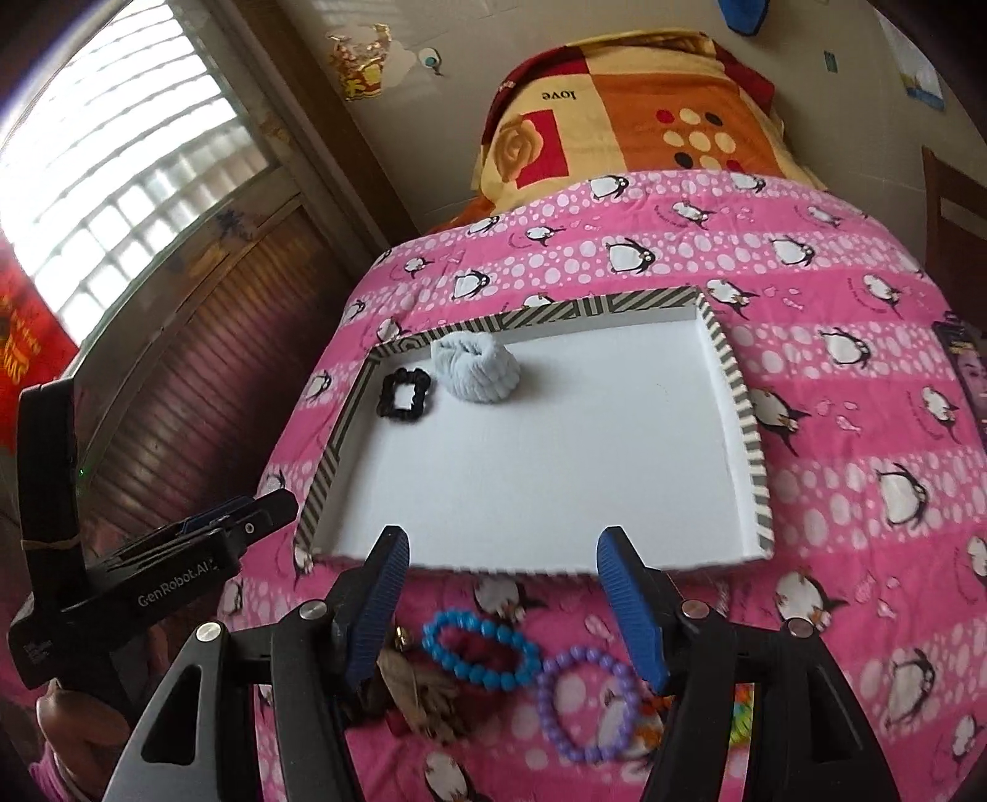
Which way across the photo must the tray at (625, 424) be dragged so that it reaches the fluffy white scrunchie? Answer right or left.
left
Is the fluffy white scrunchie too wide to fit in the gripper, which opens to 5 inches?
no
